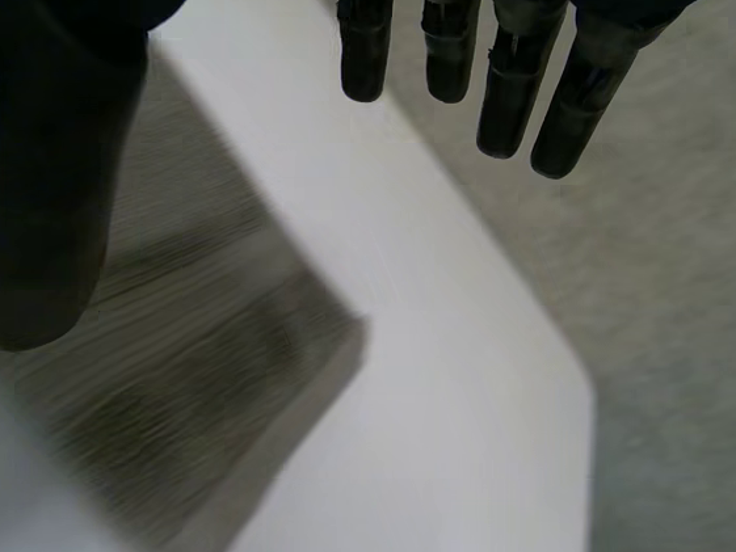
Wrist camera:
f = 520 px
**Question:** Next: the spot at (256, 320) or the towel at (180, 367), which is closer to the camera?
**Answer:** towel at (180, 367)

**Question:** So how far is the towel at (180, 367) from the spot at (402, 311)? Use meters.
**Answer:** 0.209

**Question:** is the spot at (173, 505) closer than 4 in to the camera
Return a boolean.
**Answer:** false

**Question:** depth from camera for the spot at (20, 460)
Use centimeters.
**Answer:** 16.9

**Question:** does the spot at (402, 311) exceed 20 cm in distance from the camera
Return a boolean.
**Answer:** true

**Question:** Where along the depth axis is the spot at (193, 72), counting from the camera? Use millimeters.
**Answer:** 367

